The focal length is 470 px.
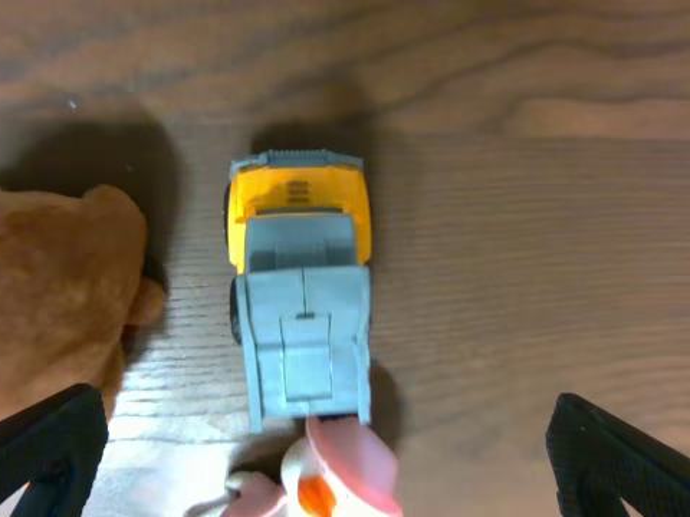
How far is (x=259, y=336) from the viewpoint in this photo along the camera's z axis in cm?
16.2

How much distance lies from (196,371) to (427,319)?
122 millimetres

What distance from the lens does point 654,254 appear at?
0.251 m

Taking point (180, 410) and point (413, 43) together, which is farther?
point (180, 410)

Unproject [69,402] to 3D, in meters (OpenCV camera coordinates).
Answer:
(-0.050, 0.026, 0.081)

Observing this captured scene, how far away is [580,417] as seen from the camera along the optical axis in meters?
0.087

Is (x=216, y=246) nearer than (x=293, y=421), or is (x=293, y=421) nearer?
(x=216, y=246)

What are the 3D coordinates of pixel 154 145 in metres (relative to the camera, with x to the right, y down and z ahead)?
(-0.088, -0.052, 0.209)

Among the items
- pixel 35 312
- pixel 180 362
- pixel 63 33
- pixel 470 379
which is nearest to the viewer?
pixel 35 312

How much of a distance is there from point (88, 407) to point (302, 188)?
113 millimetres

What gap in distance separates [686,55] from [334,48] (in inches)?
6.63

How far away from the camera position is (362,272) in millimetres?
157

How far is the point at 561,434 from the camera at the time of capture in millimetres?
93

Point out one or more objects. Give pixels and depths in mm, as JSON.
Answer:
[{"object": "brown plush toy", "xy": [0, 316], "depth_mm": 141}]

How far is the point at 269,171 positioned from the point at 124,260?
0.230 ft

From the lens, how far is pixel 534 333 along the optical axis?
0.830ft

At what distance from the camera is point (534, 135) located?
22.9 centimetres

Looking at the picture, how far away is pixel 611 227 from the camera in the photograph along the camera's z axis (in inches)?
9.62
